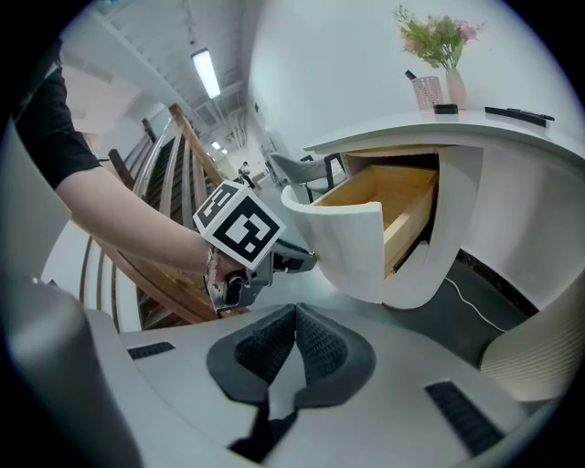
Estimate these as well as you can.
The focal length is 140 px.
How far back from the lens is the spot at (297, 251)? 21.6 cm
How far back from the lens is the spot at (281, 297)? 95.2 cm
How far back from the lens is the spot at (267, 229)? 14.8 cm
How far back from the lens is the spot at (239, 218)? 13.1 cm
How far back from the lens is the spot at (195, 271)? 16.0 cm
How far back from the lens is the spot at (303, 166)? 83.2 cm
